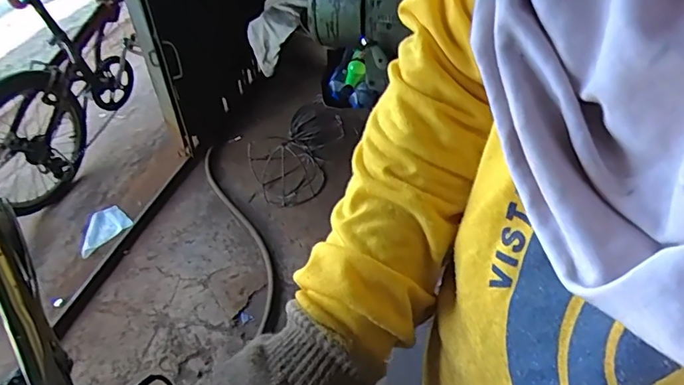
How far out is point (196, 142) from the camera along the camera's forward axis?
1.845 meters

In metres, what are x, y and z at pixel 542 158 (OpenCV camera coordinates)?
(0.068, -0.012, 0.171)

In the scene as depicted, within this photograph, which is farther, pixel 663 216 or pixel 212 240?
pixel 212 240

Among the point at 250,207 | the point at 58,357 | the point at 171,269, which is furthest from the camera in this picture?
the point at 250,207

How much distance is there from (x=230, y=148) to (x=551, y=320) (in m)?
1.754

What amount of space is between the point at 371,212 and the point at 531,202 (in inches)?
5.52

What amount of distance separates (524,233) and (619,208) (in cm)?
7.1

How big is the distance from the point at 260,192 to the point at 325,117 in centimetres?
38.4

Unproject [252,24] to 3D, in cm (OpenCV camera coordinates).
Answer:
(-27.9, -52.4, 156.9)

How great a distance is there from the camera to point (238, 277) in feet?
4.861

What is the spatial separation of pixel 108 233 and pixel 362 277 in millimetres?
1501

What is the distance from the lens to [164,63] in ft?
5.109

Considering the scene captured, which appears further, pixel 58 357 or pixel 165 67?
pixel 165 67

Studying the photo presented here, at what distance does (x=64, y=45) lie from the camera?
1549 mm

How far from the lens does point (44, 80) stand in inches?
61.23

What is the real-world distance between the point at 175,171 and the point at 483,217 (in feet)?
5.508

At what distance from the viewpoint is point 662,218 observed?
0.160 m

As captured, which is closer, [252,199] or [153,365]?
[153,365]

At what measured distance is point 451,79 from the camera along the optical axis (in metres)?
0.298

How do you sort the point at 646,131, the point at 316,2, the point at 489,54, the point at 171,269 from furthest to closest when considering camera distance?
the point at 171,269 > the point at 316,2 > the point at 489,54 > the point at 646,131

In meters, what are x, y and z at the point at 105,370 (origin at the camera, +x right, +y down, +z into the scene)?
(-0.594, 0.447, 1.264)

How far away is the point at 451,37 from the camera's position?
11.40 inches

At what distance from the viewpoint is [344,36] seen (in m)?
1.225
